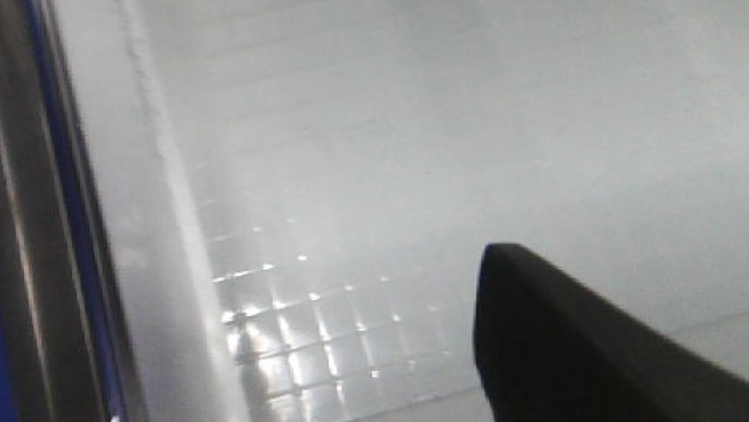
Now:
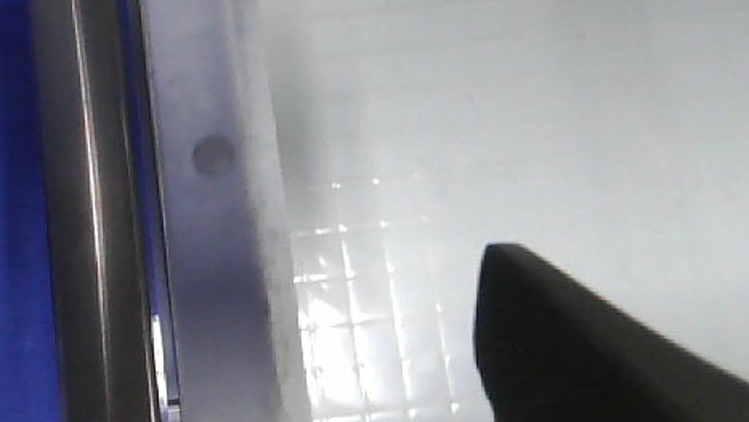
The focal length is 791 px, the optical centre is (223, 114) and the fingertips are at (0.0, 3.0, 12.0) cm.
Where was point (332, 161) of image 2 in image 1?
[231, 137]
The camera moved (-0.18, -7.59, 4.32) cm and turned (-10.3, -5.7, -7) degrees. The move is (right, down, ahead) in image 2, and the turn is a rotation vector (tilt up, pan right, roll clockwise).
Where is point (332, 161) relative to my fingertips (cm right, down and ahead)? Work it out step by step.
In image 1: (231, 137)
Lens distortion: small
Corrected for the turn = (231, 137) rotated by (10.3, 5.7, 7) degrees = (316, 0)
Shift in y = 0 - 161 = -161 px
Pixels from centre = 0 - 114 = -114 px
Depth = (focal length · move down - pixels from centre · move ahead) / shift = (791 · (-7.59) - (-114) · 4.32) / (-161) = (-6003.69 - (-492.48)) / (-161) = -5511.21 / (-161) = 34.2 cm
Right of the camera = (x - centre x) · depth / focal length = (332 - 223) · 34.2 / 791 = 4.7 cm
Down from the camera = (y - centre y) · depth / focal length = (161 - 114) · 34.2 / 791 = 2.0 cm
From the fingertips = (right, down, depth) - fingertips = (4.7, 2.0, 34.2) - (0.0, 3.0, 12.0) = (4.7, -1.0, 22.2) cm
Between the fingers? no
